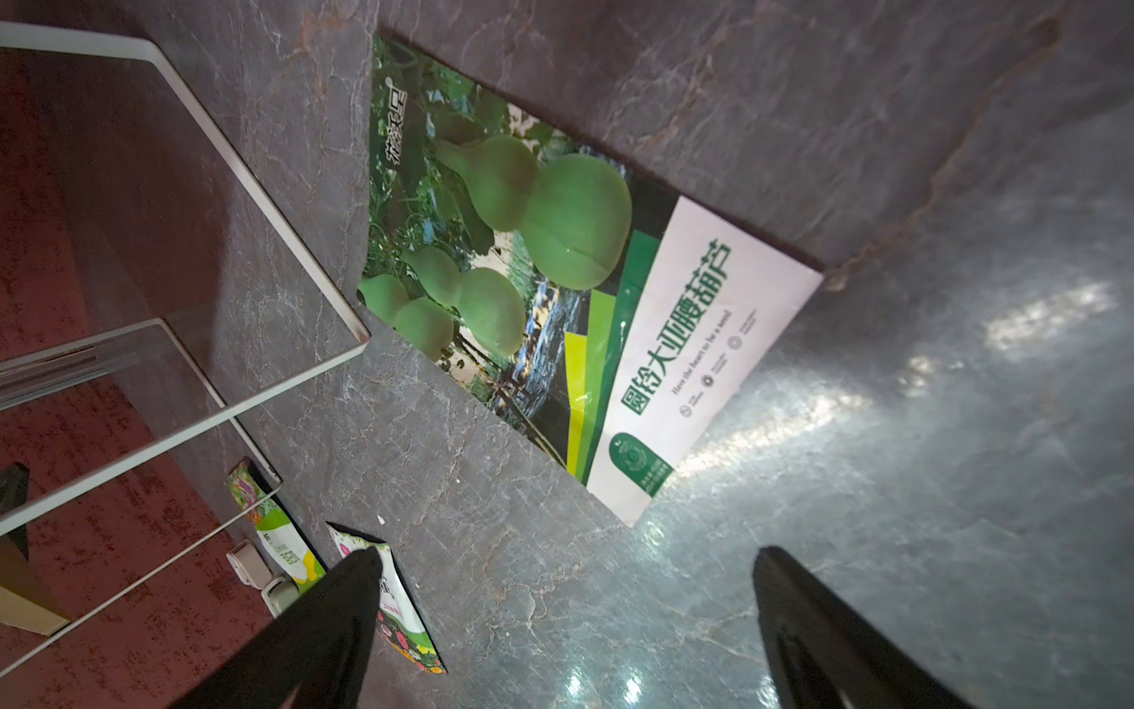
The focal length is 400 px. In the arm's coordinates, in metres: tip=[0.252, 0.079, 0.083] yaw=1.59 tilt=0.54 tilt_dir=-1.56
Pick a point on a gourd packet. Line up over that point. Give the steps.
Gourd packet: at (552, 276)
Where the gripper would land: (661, 413)
Offset right in the image ≈ -0.048 m
Offset up in the image ≈ 0.043 m
Image right, in the arm's axes = (cos(yaw), sin(yaw)) = (cos(1.59), sin(1.59)) = (-0.019, 1.000)
Image up, in the arm's axes = (-sin(yaw), cos(yaw)) = (-1.000, -0.019)
Move = offset right × image right + offset up × image up = -0.048 × (-0.019, 1.000) + 0.043 × (-1.000, -0.019) = (-0.042, -0.049) m
Goal = tip + move = (0.252, 0.079) + (-0.042, -0.049) = (0.210, 0.030) m
Distance to move = √((-0.042)² + (-0.049)²) = 0.065 m
Lined up before moving (within 0.02 m)? 0.065 ≥ 0.02, so no
